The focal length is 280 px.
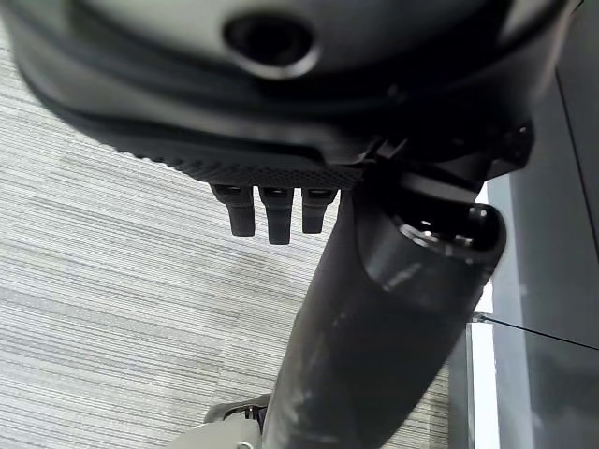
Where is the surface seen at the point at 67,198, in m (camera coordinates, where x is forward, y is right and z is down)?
(0.593, -0.513, -0.076)

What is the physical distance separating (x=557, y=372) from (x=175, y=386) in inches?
27.57

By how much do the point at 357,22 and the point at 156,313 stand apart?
2.070ft

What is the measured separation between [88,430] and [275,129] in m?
0.666

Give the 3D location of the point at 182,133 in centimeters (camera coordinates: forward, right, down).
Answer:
(6.1, -2.8, -2.2)

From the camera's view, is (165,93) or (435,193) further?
(435,193)

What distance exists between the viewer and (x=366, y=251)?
76 mm

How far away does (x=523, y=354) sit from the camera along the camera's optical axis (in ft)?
1.667

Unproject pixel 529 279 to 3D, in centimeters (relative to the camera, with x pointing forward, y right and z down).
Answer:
(56.4, 43.2, 8.8)

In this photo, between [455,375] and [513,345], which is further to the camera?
[455,375]

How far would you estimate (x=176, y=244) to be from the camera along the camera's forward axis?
0.610 meters

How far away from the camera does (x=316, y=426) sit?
9.8 cm

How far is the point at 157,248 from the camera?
23.60 inches

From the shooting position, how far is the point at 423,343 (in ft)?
0.254

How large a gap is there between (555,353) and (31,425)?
3.054 feet

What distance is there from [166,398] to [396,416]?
0.572m

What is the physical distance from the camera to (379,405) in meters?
0.089

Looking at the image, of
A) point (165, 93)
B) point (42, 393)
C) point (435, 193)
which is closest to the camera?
point (165, 93)

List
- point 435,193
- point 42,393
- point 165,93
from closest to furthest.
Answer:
point 165,93 < point 435,193 < point 42,393

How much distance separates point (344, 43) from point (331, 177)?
0.111ft

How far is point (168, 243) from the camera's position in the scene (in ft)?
1.993

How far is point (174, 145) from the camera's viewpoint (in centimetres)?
6.3

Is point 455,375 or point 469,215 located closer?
point 469,215
